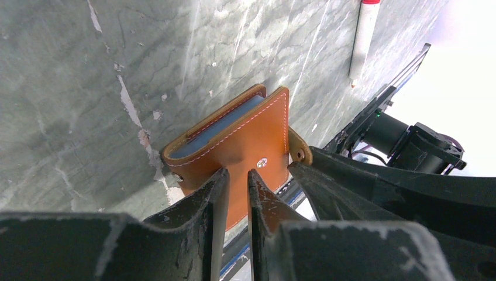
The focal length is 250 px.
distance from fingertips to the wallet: 0.02 meters
